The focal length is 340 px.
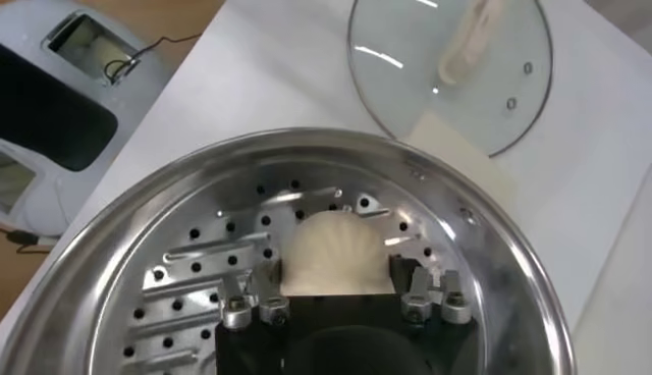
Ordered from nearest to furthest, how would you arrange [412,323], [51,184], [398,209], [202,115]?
[412,323]
[398,209]
[202,115]
[51,184]

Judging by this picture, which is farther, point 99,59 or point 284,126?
point 99,59

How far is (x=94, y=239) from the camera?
8.62 inches

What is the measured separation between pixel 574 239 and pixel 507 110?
7.87 inches

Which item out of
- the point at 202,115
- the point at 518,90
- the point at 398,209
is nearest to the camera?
the point at 398,209

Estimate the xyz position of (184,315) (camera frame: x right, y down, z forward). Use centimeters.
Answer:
(-10.6, 9.0, 24.7)

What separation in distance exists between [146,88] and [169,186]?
736 millimetres

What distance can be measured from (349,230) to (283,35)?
0.276m

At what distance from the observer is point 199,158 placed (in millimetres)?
235

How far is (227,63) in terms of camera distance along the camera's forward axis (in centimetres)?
38.3

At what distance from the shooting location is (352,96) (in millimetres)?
404

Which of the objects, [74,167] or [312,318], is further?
[74,167]

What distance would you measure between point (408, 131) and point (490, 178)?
126mm

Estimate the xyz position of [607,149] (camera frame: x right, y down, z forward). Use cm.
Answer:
(39.6, -6.2, 47.0)

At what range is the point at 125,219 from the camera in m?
0.230

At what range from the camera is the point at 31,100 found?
26.39 inches

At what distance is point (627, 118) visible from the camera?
478 mm

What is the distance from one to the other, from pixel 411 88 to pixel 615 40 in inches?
13.08

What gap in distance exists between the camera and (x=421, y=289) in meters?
0.161

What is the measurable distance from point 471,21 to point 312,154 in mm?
301

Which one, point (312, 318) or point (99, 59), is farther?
point (99, 59)

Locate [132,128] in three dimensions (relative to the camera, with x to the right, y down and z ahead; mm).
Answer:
(-477, -157, 814)

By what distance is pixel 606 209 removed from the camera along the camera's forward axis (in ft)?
1.529
